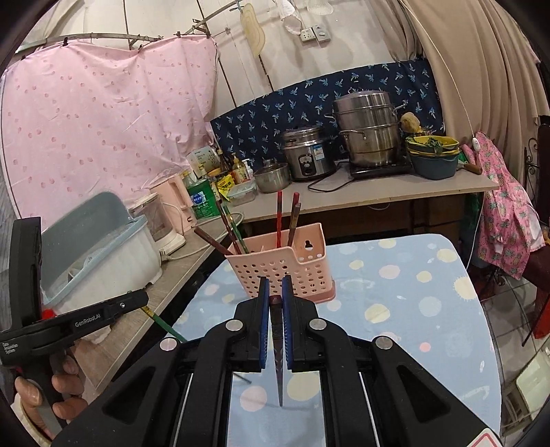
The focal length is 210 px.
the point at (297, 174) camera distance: 1.038 m
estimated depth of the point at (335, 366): 0.053 m
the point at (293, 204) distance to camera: 0.321 m
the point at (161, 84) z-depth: 0.874 m
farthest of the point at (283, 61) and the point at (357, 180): the point at (283, 61)
